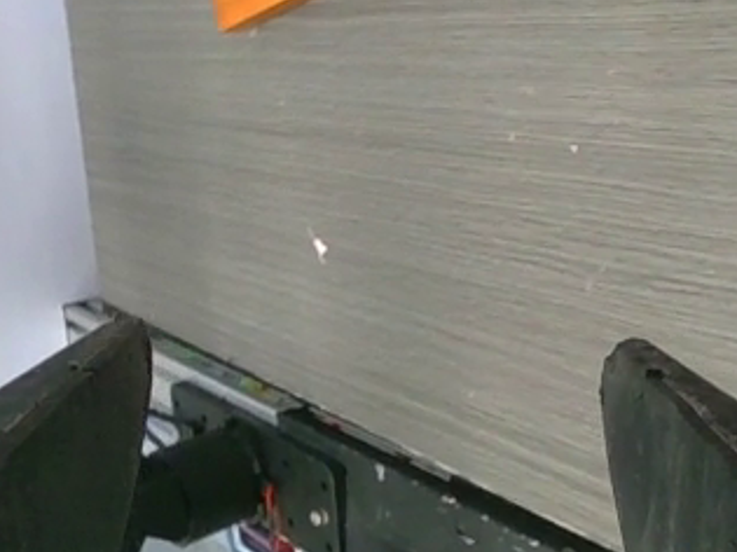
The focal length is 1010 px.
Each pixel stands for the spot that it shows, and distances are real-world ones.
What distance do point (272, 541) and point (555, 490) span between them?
0.266m

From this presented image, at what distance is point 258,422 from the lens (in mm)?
647

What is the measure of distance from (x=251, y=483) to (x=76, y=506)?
1.777ft

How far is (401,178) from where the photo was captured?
0.494 meters

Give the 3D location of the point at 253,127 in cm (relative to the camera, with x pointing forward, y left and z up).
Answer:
(59.2, 6.7, 8.7)

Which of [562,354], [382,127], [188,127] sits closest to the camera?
[562,354]

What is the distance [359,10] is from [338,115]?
5.7 centimetres

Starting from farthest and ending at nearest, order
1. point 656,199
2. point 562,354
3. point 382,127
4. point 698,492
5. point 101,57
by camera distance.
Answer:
point 101,57
point 382,127
point 562,354
point 656,199
point 698,492

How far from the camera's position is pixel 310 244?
1.872 feet

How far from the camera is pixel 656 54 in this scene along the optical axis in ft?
1.185

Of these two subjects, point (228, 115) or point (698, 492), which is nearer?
point (698, 492)

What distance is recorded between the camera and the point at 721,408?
108 millimetres

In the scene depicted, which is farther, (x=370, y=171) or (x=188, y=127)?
(x=188, y=127)

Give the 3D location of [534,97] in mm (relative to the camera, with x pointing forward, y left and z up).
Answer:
(413, -69, 74)

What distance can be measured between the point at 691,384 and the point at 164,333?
68.3cm

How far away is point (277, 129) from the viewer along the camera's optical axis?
1.871ft

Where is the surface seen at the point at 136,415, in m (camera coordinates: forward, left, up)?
(0.144, 0.032, -0.019)

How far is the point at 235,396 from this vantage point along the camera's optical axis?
669 millimetres

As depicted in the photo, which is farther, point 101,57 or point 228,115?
point 101,57

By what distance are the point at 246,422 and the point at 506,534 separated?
22.2 centimetres

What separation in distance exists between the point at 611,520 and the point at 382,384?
6.09 inches

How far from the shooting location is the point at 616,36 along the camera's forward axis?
1.224ft

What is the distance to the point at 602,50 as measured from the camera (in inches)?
14.95
